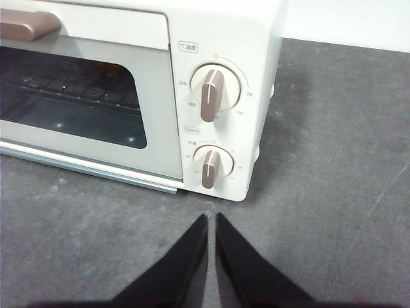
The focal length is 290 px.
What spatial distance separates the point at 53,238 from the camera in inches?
11.22

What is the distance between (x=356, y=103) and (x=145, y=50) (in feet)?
1.233

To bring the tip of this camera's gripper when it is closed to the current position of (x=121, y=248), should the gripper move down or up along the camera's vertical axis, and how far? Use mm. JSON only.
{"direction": "down", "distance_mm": 62}

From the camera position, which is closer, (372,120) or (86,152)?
(86,152)

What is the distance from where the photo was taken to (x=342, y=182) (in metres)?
0.341

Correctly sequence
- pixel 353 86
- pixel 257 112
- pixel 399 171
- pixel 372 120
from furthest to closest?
1. pixel 353 86
2. pixel 372 120
3. pixel 399 171
4. pixel 257 112

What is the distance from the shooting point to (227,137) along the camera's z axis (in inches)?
9.18

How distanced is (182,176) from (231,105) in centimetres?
10.6

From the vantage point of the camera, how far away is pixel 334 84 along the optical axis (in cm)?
49.7

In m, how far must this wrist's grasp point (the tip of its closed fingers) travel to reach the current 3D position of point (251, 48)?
0.111

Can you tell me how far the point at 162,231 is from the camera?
0.293 m

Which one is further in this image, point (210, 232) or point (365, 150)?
point (365, 150)

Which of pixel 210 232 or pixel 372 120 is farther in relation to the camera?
pixel 372 120

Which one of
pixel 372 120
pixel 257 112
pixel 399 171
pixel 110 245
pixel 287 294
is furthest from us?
pixel 372 120

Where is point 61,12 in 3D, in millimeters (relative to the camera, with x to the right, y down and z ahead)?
(-100, -95, 195)

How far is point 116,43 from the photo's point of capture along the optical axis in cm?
20.4

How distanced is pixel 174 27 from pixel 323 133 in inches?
11.43

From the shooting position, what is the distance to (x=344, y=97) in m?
0.468

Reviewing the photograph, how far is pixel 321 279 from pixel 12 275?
0.278m

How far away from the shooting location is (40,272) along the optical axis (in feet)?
0.857

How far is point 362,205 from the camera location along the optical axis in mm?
319

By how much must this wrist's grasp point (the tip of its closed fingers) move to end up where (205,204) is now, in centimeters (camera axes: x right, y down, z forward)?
(-0.7, 2.7, 19.4)

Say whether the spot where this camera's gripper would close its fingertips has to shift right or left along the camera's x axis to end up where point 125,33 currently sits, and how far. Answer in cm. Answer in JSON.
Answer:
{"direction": "left", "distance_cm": 5.7}

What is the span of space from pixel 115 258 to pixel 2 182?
17.5cm

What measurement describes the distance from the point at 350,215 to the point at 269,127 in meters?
0.161

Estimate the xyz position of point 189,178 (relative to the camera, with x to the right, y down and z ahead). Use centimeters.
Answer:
(-2.0, 2.5, 28.3)

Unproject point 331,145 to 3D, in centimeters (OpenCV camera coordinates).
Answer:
(16.3, -1.0, 38.8)
